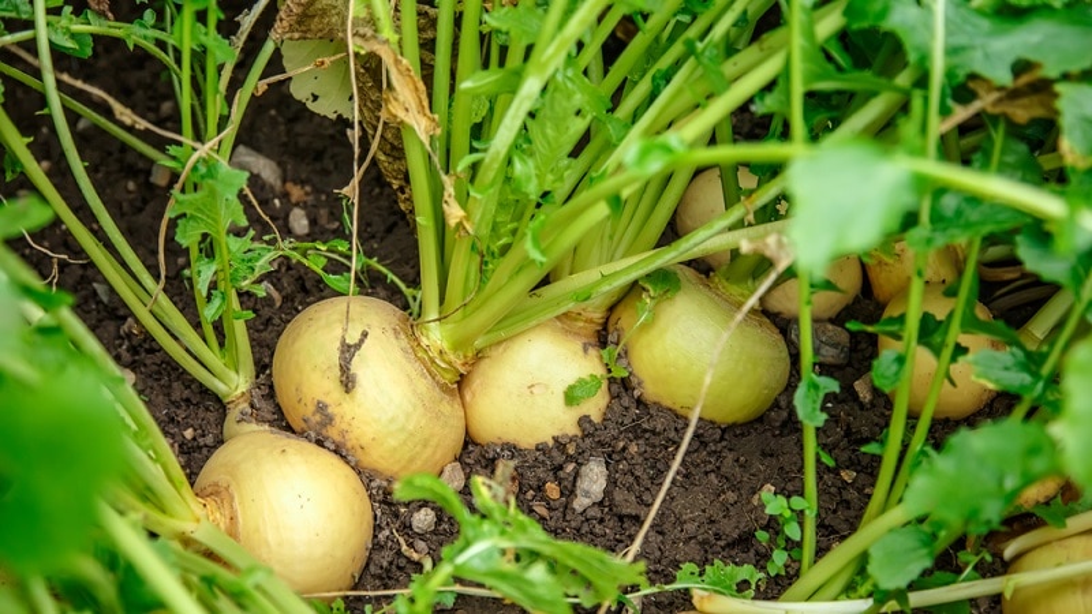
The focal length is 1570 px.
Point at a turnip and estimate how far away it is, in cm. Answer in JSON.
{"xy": [367, 386], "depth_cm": 73.9}
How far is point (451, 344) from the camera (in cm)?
76.0
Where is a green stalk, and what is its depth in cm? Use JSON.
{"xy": [845, 554], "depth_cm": 68.0}
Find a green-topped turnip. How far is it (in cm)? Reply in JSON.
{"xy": [694, 347], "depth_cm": 75.6}
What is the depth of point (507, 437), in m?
0.773
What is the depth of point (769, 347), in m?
0.767
